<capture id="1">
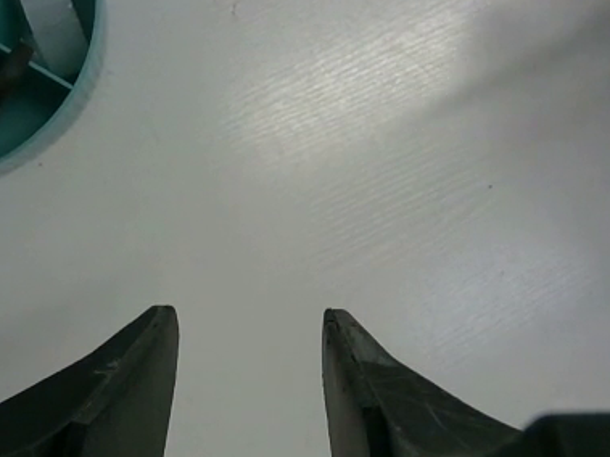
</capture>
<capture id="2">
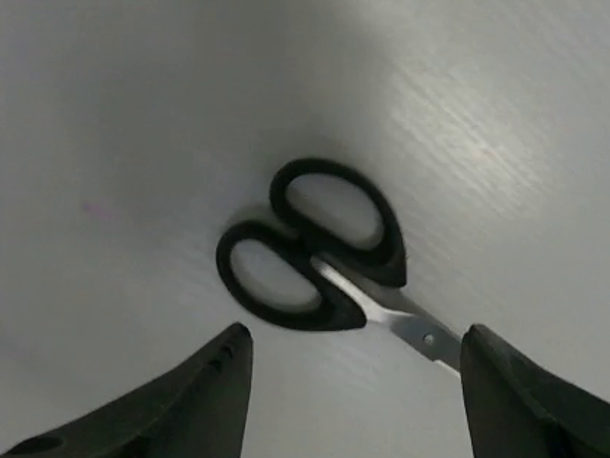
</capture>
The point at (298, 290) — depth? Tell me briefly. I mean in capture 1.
37.1 cm.
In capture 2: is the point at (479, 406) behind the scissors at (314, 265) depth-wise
No.
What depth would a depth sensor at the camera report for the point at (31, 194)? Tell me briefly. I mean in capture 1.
The depth is 33.2 cm.
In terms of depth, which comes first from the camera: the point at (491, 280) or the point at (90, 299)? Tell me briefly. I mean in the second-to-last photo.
The point at (90, 299) is closer to the camera.
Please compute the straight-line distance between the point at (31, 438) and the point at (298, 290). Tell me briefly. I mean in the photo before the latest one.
approx 30.2 cm
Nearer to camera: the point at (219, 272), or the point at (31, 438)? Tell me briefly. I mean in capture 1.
The point at (31, 438) is in front.
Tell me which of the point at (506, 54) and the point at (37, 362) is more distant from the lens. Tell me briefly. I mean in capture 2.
The point at (37, 362) is further.
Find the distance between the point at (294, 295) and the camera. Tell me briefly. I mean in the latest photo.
21.4 cm.
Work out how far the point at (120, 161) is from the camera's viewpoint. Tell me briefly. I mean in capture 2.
Estimated at 19.6 cm.
